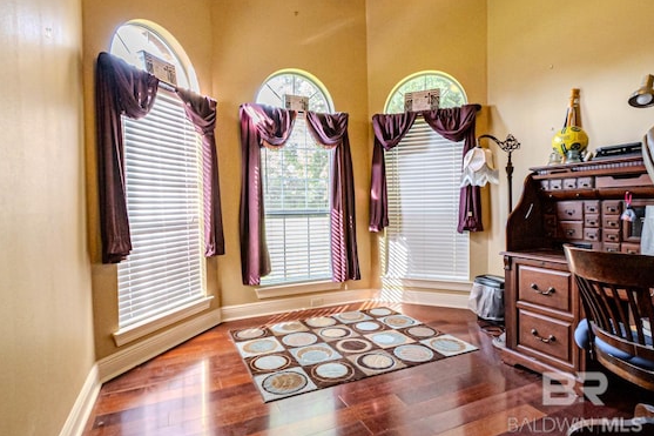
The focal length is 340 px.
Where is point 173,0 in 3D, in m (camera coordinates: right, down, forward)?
(-1.32, -1.86, 2.88)

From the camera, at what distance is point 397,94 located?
405 cm

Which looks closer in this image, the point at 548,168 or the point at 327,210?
the point at 548,168

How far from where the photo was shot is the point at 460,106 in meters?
3.74

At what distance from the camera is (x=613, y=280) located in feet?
4.09

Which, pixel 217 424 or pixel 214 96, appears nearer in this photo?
pixel 217 424

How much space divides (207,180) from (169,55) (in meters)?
1.14

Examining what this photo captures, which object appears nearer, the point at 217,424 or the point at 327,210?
the point at 217,424

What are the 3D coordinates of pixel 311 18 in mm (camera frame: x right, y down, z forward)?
(-179, -2244, 3829)

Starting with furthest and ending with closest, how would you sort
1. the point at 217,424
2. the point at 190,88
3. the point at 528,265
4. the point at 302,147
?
1. the point at 302,147
2. the point at 190,88
3. the point at 528,265
4. the point at 217,424

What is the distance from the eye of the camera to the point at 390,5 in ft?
13.1

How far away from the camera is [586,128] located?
2.82 m

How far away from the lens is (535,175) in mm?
2641

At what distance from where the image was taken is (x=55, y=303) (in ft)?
5.15

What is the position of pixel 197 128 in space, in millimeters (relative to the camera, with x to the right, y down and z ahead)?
(-1180, -811, 3057)

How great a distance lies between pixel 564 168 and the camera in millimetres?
2430

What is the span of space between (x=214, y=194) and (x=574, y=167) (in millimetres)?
2874

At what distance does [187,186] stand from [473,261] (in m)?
3.06

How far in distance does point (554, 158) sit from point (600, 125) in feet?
1.34

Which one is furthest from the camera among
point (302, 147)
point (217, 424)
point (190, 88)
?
point (302, 147)

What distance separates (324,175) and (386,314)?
1.67 meters

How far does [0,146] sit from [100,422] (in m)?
1.54

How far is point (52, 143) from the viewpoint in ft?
5.36
